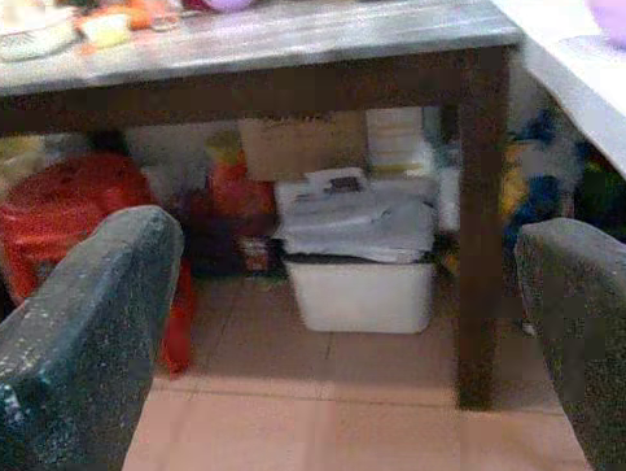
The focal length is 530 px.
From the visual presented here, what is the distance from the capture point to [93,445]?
0.069 m

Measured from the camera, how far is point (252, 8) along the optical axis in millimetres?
1095

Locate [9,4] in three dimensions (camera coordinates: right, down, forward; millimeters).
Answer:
(-798, -607, 1330)

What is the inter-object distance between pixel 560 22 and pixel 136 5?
97.3 cm

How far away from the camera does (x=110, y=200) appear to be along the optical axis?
97.7 cm

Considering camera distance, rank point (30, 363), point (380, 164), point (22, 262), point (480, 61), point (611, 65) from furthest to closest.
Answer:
point (380, 164), point (22, 262), point (480, 61), point (611, 65), point (30, 363)

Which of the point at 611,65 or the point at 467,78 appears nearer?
the point at 611,65

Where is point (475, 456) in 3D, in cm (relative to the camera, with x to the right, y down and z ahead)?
(27.6, 37.5, 93.0)

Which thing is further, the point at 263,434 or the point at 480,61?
the point at 263,434

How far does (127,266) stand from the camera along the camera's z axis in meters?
0.077

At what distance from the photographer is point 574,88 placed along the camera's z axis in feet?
1.539

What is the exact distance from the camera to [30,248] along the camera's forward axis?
952mm

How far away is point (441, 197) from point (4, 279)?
3.122 feet

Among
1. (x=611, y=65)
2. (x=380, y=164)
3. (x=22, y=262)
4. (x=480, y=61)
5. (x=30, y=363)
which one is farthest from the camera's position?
(x=380, y=164)

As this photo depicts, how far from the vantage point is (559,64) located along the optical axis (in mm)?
508

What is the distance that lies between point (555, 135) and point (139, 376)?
1036 mm

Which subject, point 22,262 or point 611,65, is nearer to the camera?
point 611,65

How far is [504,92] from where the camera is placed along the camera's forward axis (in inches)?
26.76

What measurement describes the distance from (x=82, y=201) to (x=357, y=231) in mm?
539

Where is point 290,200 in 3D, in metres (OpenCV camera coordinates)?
(-0.053, -0.085, 1.272)

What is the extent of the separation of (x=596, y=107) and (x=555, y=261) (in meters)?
0.393

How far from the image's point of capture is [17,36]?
0.907m

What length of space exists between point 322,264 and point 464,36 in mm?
583
